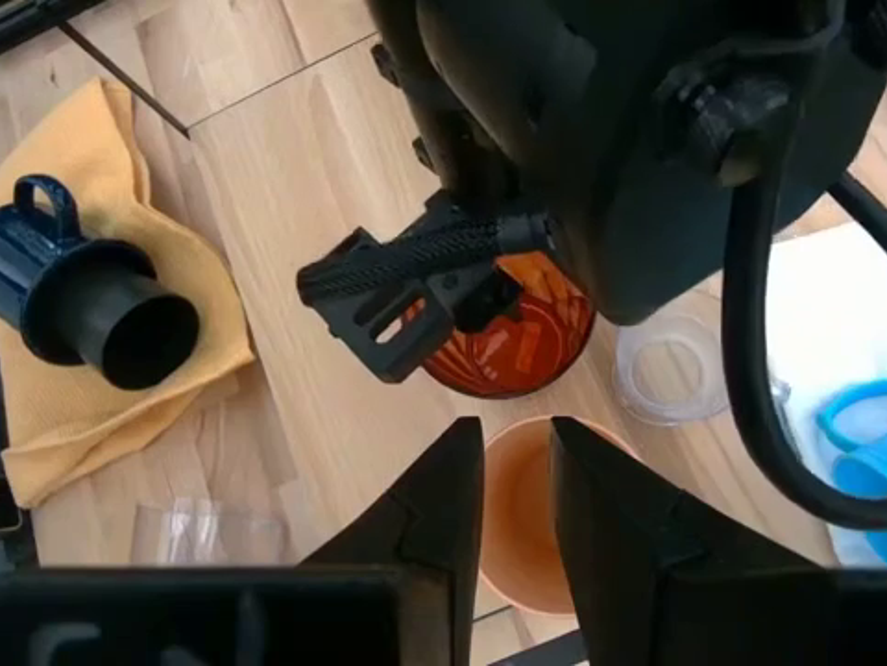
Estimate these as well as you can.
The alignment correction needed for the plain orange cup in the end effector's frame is 1 cm to the right and 9 cm down.
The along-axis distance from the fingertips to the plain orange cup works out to 11 cm.
